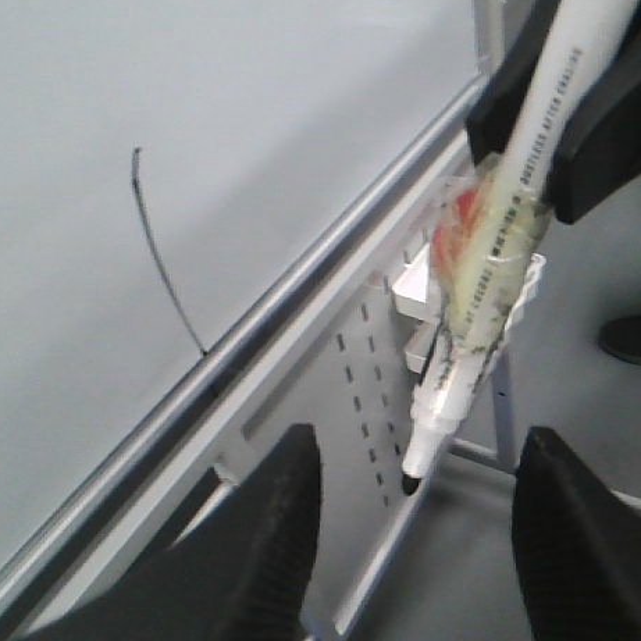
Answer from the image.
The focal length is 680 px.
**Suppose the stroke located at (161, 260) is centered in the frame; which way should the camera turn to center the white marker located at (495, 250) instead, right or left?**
Right

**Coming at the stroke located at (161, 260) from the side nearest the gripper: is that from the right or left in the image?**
Right

